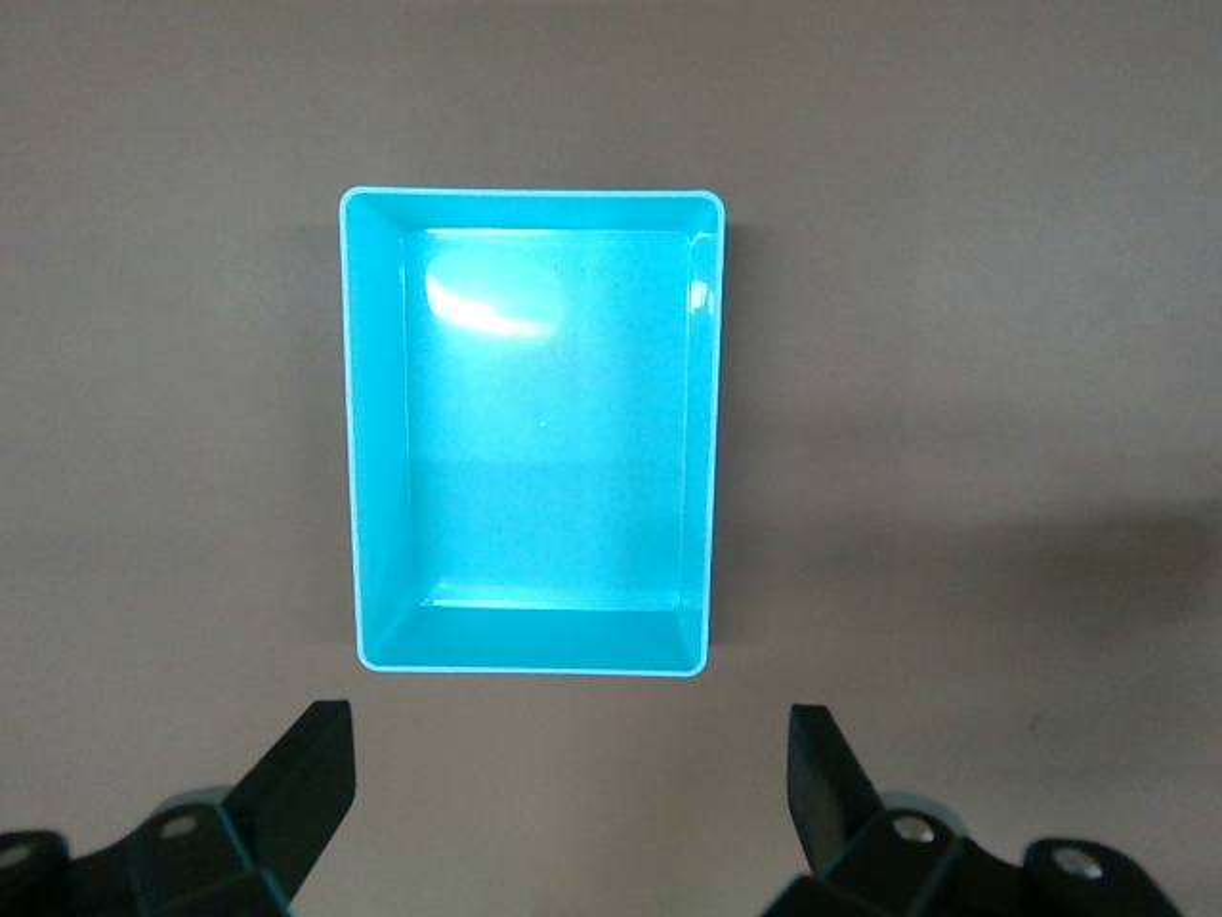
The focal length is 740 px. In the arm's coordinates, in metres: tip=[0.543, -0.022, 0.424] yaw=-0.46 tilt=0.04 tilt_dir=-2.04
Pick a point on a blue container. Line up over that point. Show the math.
Blue container: pixel (377, 442)
Where the gripper would land: (604, 477)
Gap right in the image ≈ -0.160 m
Gap up in the image ≈ 0.037 m
Image right, in the arm's axes = (cos(yaw), sin(yaw)) = (cos(-0.46), sin(-0.46)) = (0.896, -0.444)
Image up, in the arm's axes = (-sin(yaw), cos(yaw)) = (0.444, 0.896)
Move = gap right · image right + gap up · image up = -0.160 · (0.896, -0.444) + 0.037 · (0.444, 0.896) = (-0.127, 0.104) m
Goal = tip + move = (0.543, -0.022) + (-0.127, 0.104) = (0.416, 0.082) m
Length of the move = √((-0.127)² + 0.104²) = 0.164 m
Lined up before the move (within 0.02 m)? 0.164 ≥ 0.02, so no
